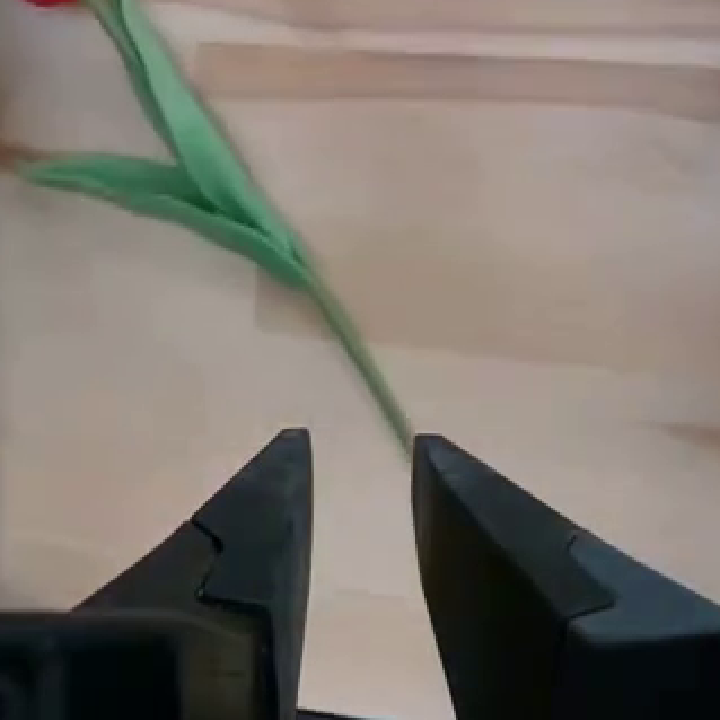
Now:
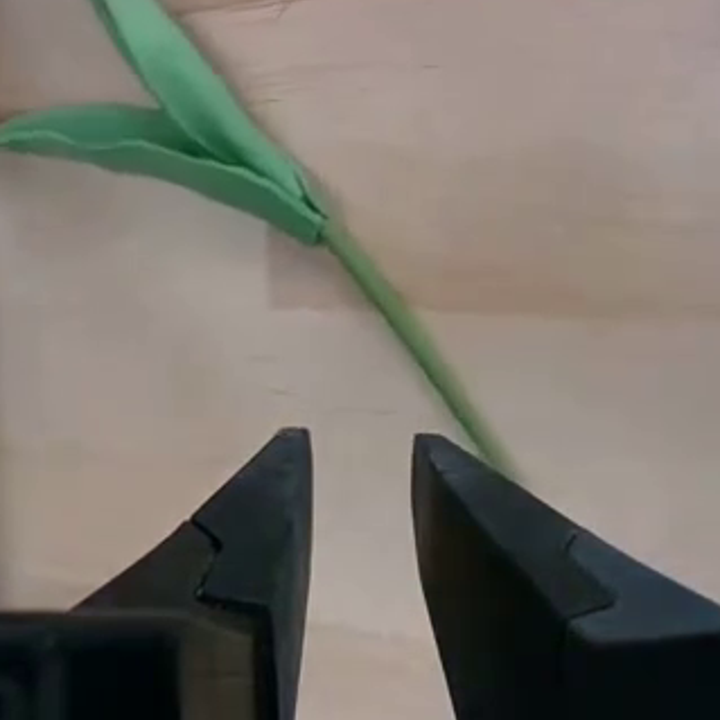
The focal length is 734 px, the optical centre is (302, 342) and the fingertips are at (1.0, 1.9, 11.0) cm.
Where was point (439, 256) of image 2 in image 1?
[389, 305]
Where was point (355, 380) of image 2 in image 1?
[317, 393]
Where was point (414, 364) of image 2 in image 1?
[363, 384]
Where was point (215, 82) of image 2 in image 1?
[230, 157]
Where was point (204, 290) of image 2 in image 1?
[200, 314]
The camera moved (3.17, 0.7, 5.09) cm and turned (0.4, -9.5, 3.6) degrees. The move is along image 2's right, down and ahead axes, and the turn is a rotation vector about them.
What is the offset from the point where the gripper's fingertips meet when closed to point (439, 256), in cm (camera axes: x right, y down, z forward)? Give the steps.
In image 1: (389, 305)
Lens distortion: small
Without the rotation = (389, 305) rotated by (-0.4, 9.5, -3.6) degrees = (513, 299)
Parallax in x = 513 - 439 = 74 px
Pixels from centre = 513 - 302 = 211 px
Depth = (focal length × move right - pixels from centre × move ahead) / parallax = (734 × 3.17 - 211 × 5.09) / 74 = (2326.78 - 1073.99) / 74 = 1252.79 / 74 = 16.9 cm
Right of the camera = (x - centre x) × depth / focal length = (439 - 302) × 16.9 / 734 = 3.2 cm
Down from the camera = (y - centre y) × depth / focal length = (256 - 342) × 16.9 / 734 = -2.0 cm
From the fingertips = (right, down, depth) - fingertips = (3.2, -2.0, 16.9) - (1.0, 1.9, 11.0) = (2.2, -3.9, 5.9) cm
If I closed now, would that point be between the fingertips? no
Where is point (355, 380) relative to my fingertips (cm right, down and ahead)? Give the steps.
In image 1: (317, 393)
Lens distortion: small
Without the rotation = (317, 393) rotated by (-0.4, 9.5, -3.6) degrees = (444, 394)
Parallax in x = 444 - 355 = 89 px
Pixels from centre = 444 - 302 = 142 px
Depth = (focal length × move right - pixels from centre × move ahead) / parallax = (734 × 3.17 - 142 × 5.09) / 89 = (2326.78 - 722.78) / 89 = 1604 / 89 = 18.0 cm
Right of the camera = (x - centre x) × depth / focal length = (355 - 302) × 18.0 / 734 = 1.3 cm
Down from the camera = (y - centre y) × depth / focal length = (380 - 342) × 18.0 / 734 = 0.9 cm
From the fingertips = (right, down, depth) - fingertips = (1.3, 0.9, 18.0) - (1.0, 1.9, 11.0) = (0.3, -1.0, 7.0) cm
If I closed now, would that point be between the fingertips? no
